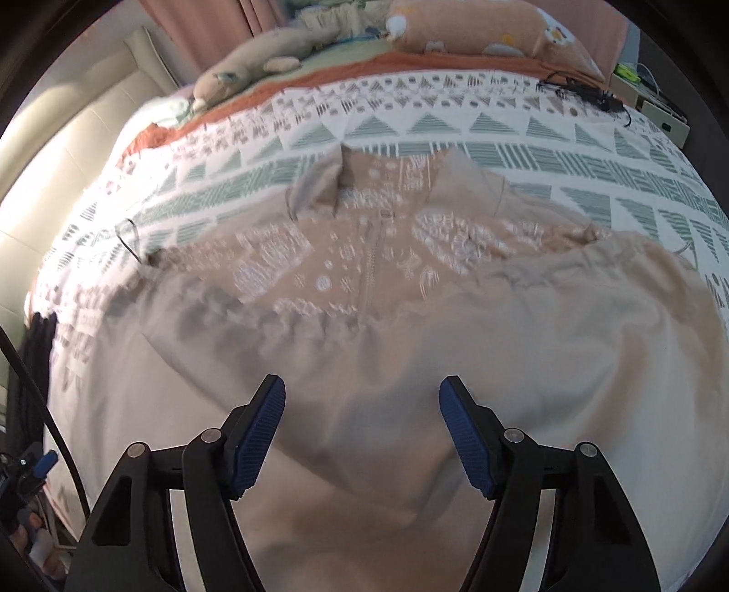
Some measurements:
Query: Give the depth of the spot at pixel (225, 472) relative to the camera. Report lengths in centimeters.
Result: Somewhere near 6.1 cm.
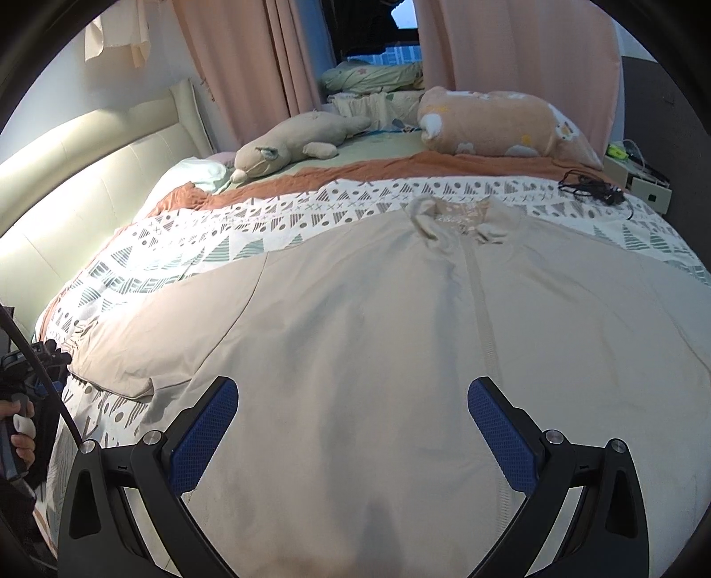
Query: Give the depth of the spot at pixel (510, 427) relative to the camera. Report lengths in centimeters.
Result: Somewhere near 7.2 cm.
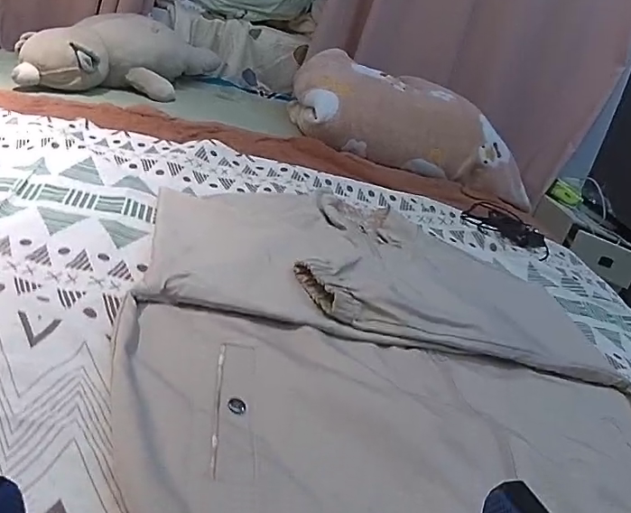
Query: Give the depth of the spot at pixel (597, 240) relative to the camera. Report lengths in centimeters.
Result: Somewhere near 182.9 cm.
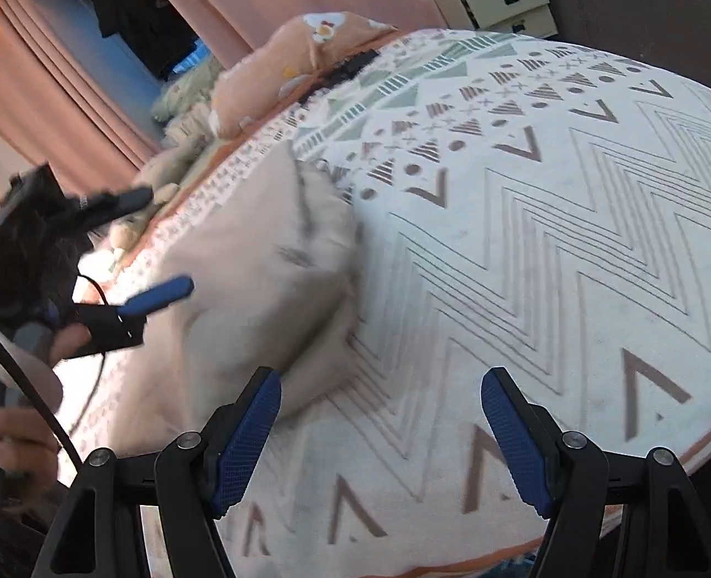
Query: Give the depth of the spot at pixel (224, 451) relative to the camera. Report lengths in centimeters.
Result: Somewhere near 7.2 cm.
